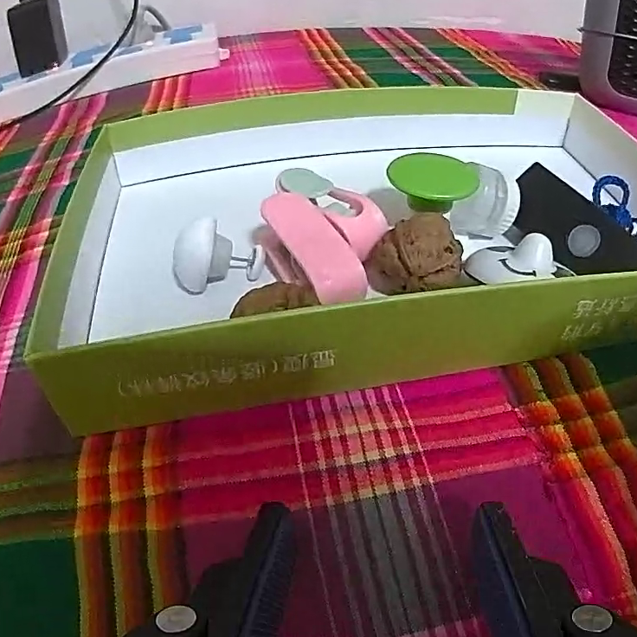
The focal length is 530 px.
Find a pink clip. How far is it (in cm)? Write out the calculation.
Location: (302, 245)
Edges: (273, 272), (339, 234)
Apparent span = √((339 - 273)² + (272 - 234)²) = 76 px
True span ≈ 2.5 cm
Depth = focal length · true span / apparent span = 530 · 2.5 / 76 = 17.4 cm
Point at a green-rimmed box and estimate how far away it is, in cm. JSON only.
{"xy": [119, 346], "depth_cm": 11.6}
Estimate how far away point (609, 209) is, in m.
0.195
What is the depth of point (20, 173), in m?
0.247
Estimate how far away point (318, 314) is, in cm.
12.5
